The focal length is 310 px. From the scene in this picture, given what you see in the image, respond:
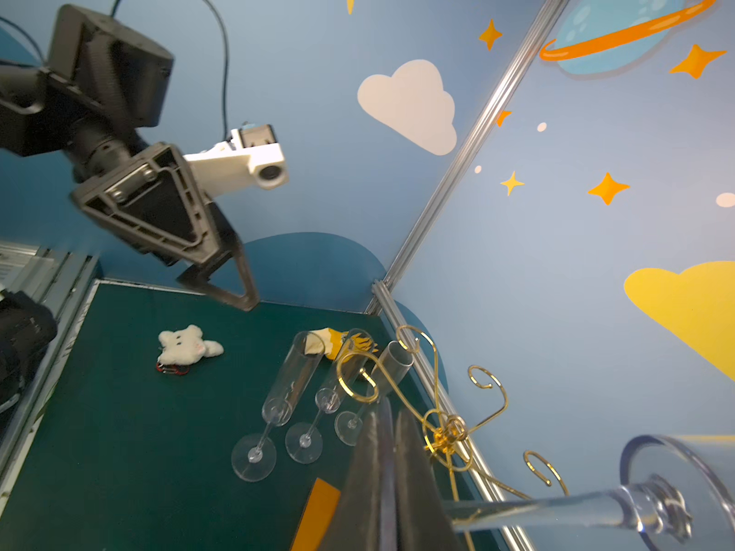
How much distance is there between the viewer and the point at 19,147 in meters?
0.25

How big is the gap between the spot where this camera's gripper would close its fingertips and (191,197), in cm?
19.7

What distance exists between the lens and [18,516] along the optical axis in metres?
0.38

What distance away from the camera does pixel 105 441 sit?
0.46m

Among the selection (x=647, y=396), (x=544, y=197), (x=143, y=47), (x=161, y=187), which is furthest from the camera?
(x=544, y=197)

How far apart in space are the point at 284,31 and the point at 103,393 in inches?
25.49

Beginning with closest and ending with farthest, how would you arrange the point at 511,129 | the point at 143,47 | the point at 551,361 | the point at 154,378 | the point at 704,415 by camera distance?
the point at 143,47
the point at 704,415
the point at 154,378
the point at 551,361
the point at 511,129

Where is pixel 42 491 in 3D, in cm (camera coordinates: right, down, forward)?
(-38.2, 23.8, 40.4)

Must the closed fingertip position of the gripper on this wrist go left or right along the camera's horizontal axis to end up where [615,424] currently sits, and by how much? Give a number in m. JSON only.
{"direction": "right", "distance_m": 0.401}

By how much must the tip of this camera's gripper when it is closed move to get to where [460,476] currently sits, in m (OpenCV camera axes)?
(0.202, 0.365, 0.603)

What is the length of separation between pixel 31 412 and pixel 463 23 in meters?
0.99

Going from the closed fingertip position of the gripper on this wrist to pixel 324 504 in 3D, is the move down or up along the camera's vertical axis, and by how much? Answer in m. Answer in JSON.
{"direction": "down", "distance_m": 0.289}

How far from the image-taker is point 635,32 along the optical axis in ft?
1.78

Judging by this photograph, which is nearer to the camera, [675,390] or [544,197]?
[675,390]

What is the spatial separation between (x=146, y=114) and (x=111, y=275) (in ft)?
1.96

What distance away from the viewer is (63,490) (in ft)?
1.35

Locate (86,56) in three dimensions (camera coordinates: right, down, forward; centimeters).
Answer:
(-21.1, -15.5, 23.1)

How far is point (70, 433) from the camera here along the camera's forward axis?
17.87 inches

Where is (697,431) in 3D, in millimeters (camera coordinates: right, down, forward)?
(460, 204, 426)

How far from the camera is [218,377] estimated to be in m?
0.61

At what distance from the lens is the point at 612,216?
1.768 feet

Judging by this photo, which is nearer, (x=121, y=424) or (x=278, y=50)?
(x=121, y=424)

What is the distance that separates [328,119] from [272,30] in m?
0.18

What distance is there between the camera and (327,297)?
3.247 ft

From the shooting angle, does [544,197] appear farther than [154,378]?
Yes

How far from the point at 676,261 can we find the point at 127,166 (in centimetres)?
69.1

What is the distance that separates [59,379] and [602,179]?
3.160 ft
